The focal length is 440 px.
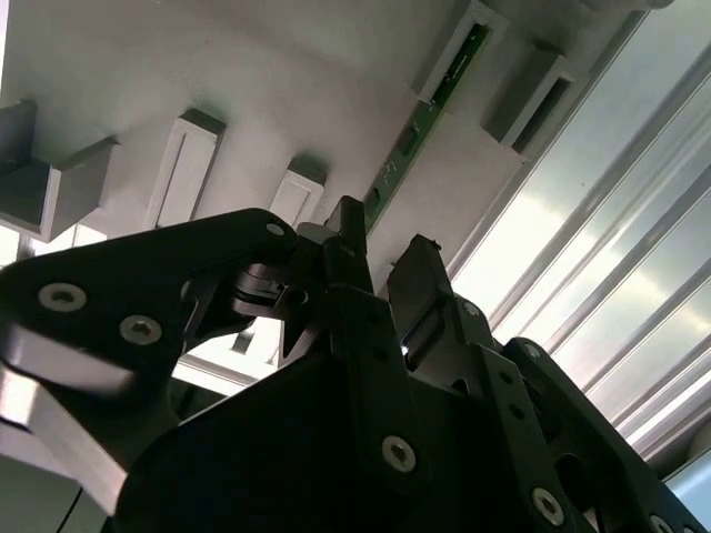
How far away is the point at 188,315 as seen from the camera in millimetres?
87

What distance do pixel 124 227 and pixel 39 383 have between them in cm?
16.3

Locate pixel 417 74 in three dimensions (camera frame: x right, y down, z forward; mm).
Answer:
(25, -75, 174)

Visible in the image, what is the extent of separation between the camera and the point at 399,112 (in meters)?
0.182

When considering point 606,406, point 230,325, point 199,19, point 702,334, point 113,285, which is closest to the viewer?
point 113,285

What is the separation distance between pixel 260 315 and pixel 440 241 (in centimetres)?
12.6

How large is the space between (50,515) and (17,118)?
51.54 inches

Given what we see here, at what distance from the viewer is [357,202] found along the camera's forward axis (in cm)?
15.0

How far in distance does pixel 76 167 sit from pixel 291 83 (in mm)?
88

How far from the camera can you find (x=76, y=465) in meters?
0.063

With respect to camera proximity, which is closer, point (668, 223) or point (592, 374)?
point (668, 223)

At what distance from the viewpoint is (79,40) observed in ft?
0.551

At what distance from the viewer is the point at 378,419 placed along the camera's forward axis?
0.224 feet

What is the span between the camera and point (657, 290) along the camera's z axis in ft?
0.765

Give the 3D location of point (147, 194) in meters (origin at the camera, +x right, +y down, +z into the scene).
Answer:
(-0.094, -0.031, 0.199)

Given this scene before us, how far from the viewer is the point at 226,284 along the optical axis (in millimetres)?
102

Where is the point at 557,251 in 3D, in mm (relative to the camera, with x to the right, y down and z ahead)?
(103, -6, 223)

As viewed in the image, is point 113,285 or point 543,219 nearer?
point 113,285

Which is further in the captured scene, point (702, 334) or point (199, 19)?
point (702, 334)

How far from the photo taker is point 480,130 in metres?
0.185

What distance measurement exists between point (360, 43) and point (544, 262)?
14.0 centimetres

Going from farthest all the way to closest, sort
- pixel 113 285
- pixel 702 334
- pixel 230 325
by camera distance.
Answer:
1. pixel 702 334
2. pixel 230 325
3. pixel 113 285
